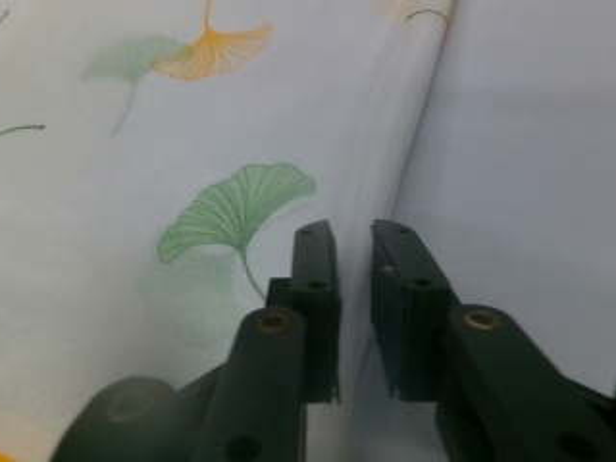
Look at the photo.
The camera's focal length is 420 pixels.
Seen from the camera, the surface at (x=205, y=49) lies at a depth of 191 mm.
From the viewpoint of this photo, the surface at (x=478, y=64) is 147 mm away.
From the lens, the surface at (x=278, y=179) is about 143 mm away.
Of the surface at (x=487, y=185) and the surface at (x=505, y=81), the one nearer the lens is the surface at (x=487, y=185).
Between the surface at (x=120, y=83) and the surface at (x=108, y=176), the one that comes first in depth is the surface at (x=108, y=176).
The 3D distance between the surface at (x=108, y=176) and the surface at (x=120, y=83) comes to 52 mm.
